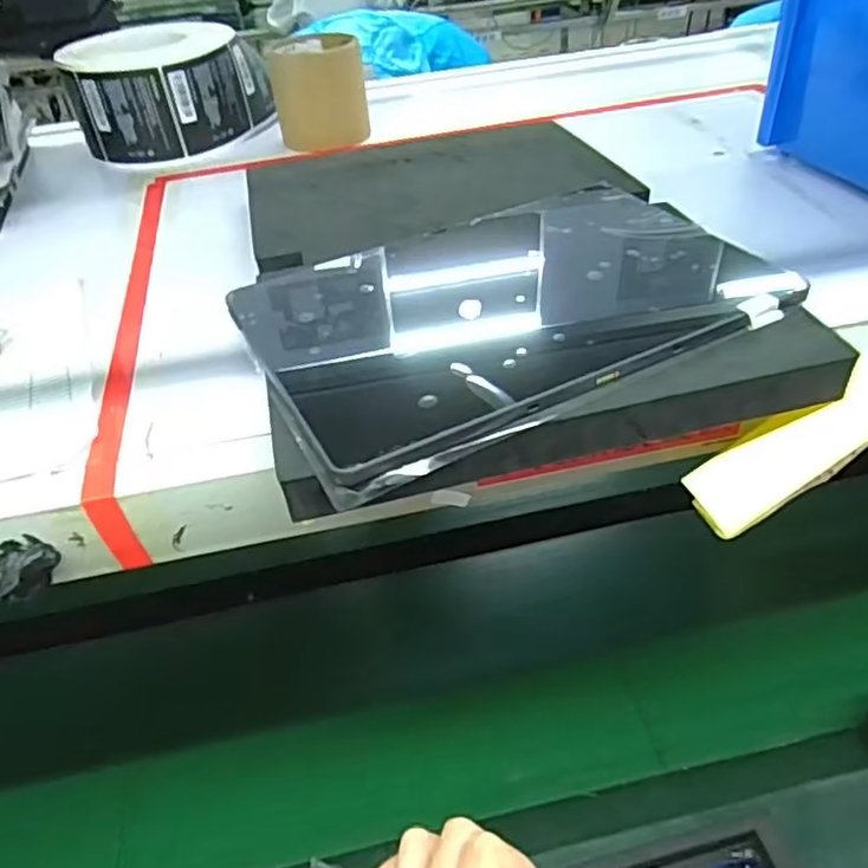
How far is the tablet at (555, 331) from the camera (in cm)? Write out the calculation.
Opposite edges: (287, 477), (809, 290)
Actual size ≈ 29.0 cm
Size in pixels = √((809 − 287)² + (477 − 290)²) = 554 px
Focal length ≈ 720 px
Depth = focal length × actual size ÷ size in pixels = 720 × 29.0 ÷ 554 = 37.7 cm
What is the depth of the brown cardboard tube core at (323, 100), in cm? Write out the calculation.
Opposite edges: (318, 34), (318, 152)
Actual size ≈ 11.4 cm
Size in pixels = 152 − 34 = 118 px
Depth = focal length × actual size ÷ size in pixels = 720 × 11.4 ÷ 118 = 69.6 cm
